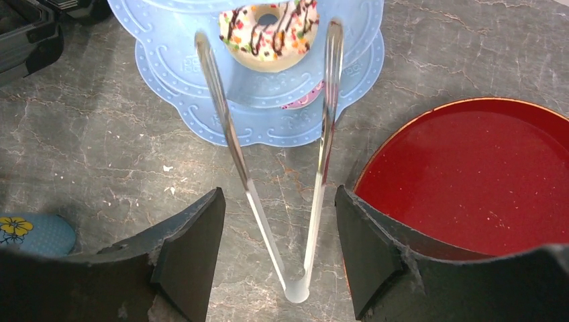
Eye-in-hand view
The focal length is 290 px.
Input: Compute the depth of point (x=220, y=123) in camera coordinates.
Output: 299 mm
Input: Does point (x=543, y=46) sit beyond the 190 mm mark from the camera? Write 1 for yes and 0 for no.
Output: 1
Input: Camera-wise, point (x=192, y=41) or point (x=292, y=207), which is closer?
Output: point (x=192, y=41)
